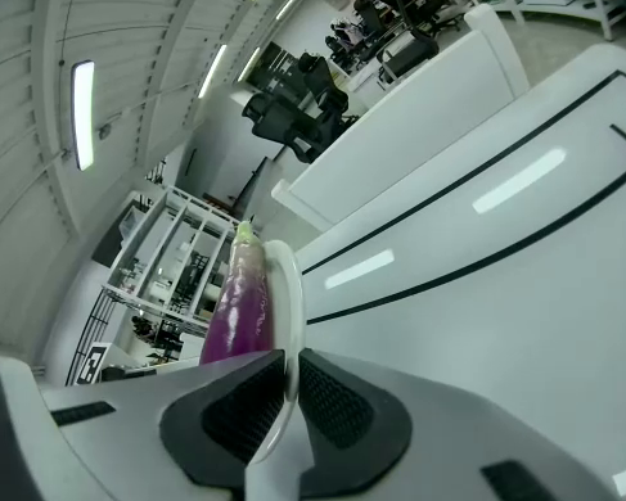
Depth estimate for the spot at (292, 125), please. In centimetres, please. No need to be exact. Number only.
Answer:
146
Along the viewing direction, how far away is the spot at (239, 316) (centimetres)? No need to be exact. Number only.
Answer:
12
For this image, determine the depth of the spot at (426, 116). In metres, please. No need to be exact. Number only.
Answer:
0.17
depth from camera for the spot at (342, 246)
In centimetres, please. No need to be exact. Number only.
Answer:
24
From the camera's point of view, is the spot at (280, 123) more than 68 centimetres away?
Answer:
Yes
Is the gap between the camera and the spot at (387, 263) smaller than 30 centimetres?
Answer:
Yes
